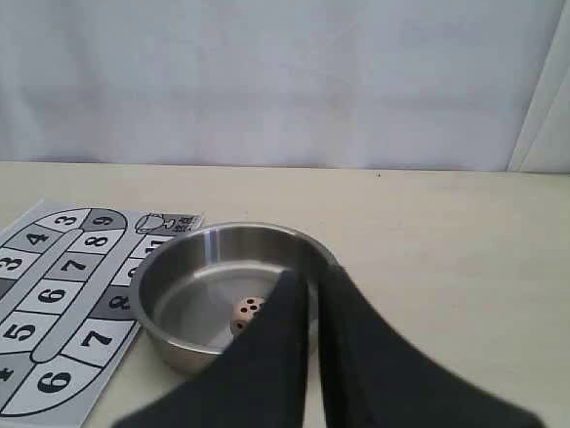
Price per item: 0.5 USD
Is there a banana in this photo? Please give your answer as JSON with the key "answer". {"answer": "no"}
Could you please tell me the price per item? The price per item is 0.5 USD.
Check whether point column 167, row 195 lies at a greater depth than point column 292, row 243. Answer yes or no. Yes
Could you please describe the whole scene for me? A round metal bowl sits on a pale tabletop with a small brownish, spotted object inside it. To its left, and partly behind it, lies a flat grey and white board printed with black numbers. A plain pale backdrop is behind the table, and dark, blurry gripper parts reach in from the bottom.
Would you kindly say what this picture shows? The picture shows a metal bowl holding a small brownish object, next to a flat board printed with numbers on a light tabletop.
